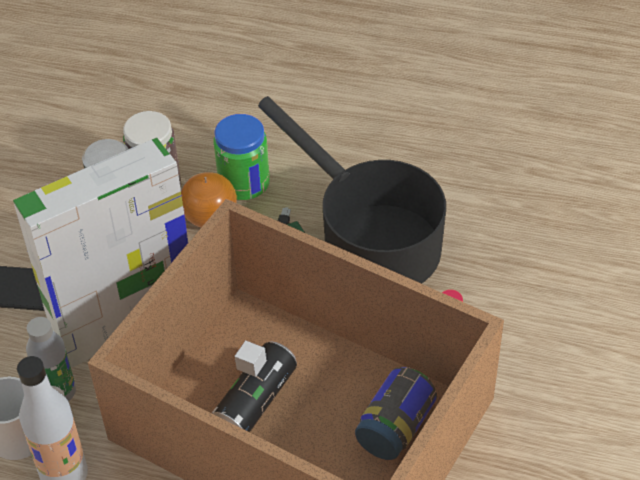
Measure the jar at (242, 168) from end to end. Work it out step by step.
True size ≈ 12.7 cm
Opposite edges: (237, 114), (245, 199)
Size in the image = sqrt((245 - 237)^2 + (199 - 114)^2) = 85 px
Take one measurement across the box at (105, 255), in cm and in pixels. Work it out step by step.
True size ≈ 19.9 cm
Opposite edges: (38, 285), (184, 221)
Size in the image = sqrt((184 - 38)^2 + (285 - 221)^2) = 159 px
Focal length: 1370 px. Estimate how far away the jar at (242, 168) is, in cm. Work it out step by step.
Depth = focal length * true size / size in the image = 1370 * 12.7 / 85 = 204.7 cm
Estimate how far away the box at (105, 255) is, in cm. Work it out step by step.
Depth = focal length * true size / size in the image = 1370 * 19.9 / 159 = 171.5 cm
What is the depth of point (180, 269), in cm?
171.1
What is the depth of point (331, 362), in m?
1.813
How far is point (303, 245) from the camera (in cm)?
173.6
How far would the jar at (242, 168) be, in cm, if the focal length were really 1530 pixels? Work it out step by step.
Depth = focal length * true size / size in the image = 1530 * 12.7 / 85 = 228.6 cm
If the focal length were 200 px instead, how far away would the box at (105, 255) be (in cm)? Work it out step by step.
Depth = focal length * true size / size in the image = 200 * 19.9 / 159 = 25.0 cm
